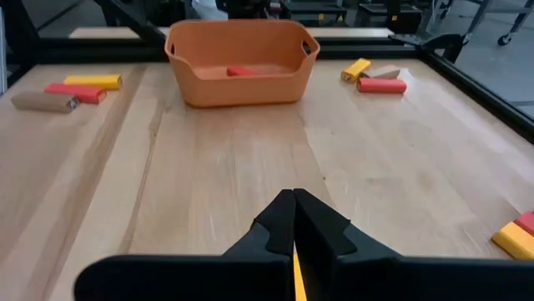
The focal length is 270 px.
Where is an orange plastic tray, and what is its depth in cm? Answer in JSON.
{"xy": [259, 45], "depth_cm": 45.0}
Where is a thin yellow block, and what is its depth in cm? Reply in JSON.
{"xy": [351, 73], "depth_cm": 45.1}
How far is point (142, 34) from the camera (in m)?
0.451
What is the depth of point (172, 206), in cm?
25.7
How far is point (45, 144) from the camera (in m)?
0.312
